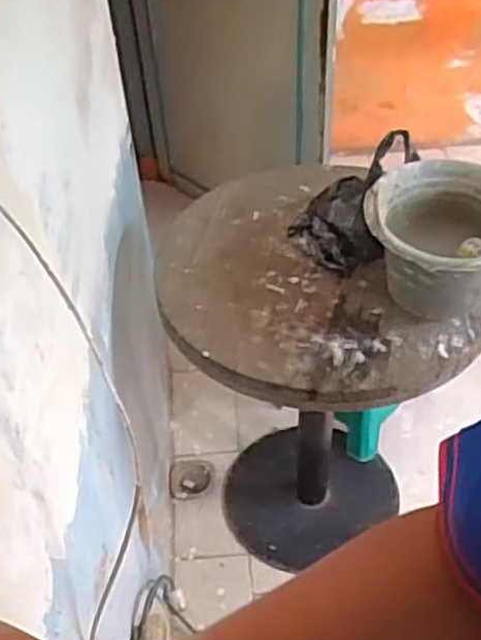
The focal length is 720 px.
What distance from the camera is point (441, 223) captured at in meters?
1.18

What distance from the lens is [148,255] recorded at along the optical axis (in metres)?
1.70

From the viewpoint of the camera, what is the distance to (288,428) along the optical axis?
1.97 meters

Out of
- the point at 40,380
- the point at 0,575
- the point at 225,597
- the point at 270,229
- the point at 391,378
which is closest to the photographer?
the point at 0,575

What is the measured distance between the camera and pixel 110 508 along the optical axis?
1.03 metres

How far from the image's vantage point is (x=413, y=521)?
1.404 feet

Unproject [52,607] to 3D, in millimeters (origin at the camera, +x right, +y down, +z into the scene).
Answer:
(-192, 293, 715)

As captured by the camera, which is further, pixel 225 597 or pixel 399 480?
pixel 399 480

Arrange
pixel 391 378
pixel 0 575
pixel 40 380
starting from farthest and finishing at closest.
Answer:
1. pixel 391 378
2. pixel 40 380
3. pixel 0 575

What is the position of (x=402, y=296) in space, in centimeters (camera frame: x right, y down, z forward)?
(25.6, -3.6, 114.2)

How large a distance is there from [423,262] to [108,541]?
1.943 feet

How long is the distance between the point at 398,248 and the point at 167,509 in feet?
3.40

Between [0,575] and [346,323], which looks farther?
[346,323]

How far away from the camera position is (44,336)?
2.599 feet

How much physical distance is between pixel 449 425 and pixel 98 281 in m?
1.24

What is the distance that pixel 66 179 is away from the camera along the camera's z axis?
3.277 ft

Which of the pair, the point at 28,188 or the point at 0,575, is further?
the point at 28,188

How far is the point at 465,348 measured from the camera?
1096 mm

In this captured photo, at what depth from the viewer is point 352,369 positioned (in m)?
1.08

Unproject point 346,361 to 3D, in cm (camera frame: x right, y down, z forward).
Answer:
(16.3, 6.4, 109.9)

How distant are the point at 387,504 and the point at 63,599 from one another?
1.18m

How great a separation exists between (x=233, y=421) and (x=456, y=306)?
38.31 inches

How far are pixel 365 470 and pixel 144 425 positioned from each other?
23.85 inches
